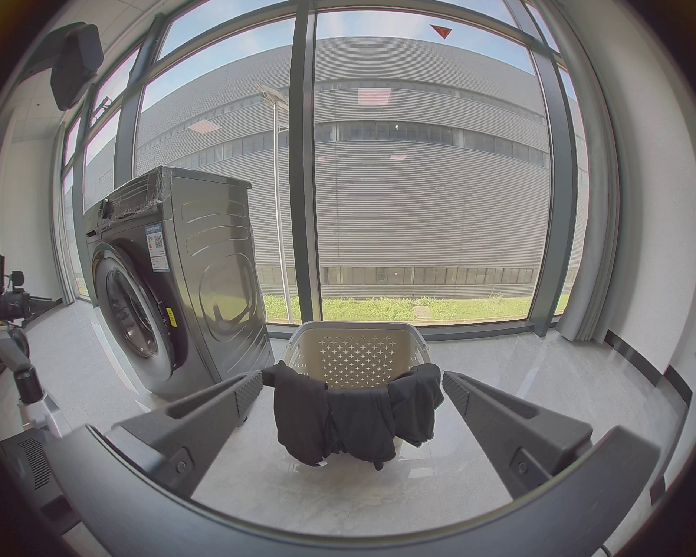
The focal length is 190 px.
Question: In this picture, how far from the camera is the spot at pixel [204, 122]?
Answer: 29.6 in

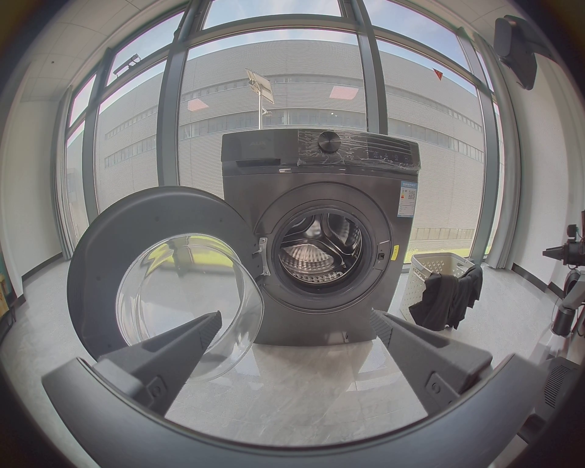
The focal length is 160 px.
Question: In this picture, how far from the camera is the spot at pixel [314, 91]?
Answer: 32.8 in

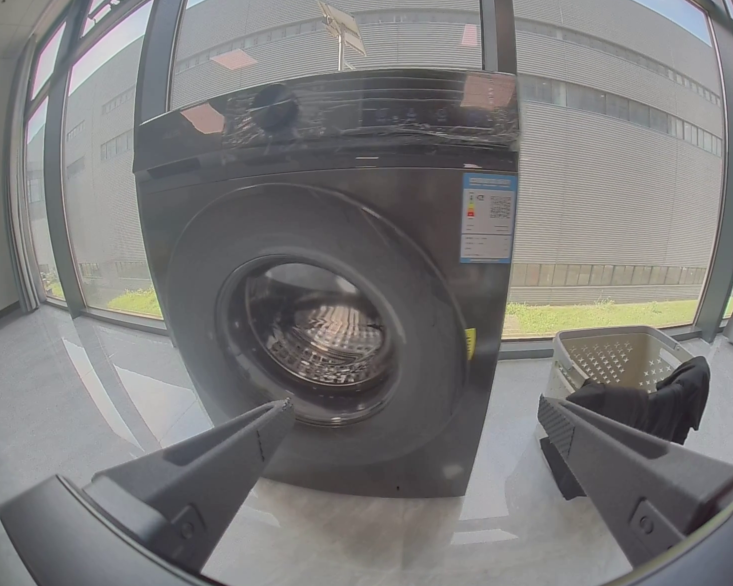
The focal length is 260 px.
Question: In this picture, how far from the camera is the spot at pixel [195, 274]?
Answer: 14.3 in

